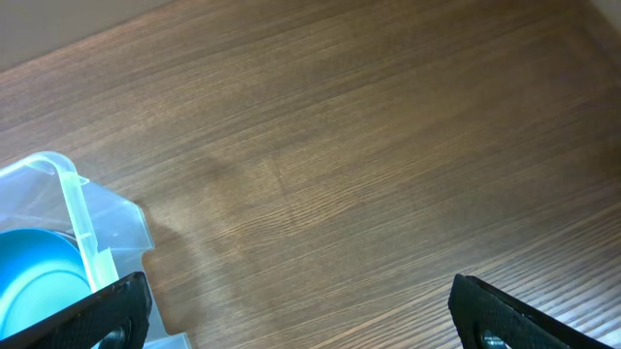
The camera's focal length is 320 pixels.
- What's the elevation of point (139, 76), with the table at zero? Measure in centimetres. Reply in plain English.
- It's 0.0 cm up.
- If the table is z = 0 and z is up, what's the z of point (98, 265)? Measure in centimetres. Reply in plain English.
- It's 12.8 cm up.
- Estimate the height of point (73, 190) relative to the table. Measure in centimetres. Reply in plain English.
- Its height is 13.4 cm.
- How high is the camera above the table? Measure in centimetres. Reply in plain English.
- It's 37.4 cm up.
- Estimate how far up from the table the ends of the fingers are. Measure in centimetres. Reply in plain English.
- I'd estimate 27.4 cm.
